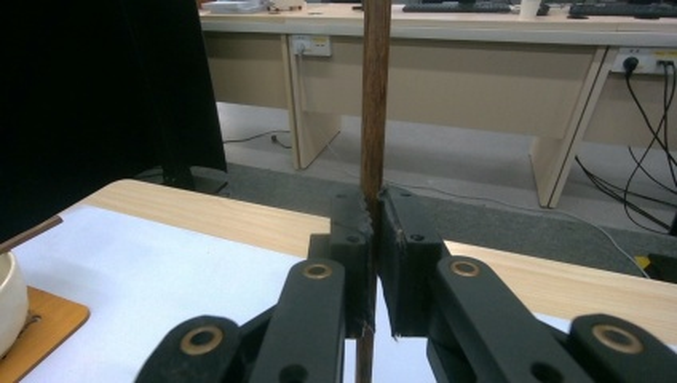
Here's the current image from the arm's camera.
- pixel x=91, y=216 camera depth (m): 0.44
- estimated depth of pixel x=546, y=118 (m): 1.37
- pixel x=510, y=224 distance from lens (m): 1.46
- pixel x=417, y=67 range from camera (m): 1.41
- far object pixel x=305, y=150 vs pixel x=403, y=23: pixel x=305, y=150
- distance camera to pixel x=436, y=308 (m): 0.07
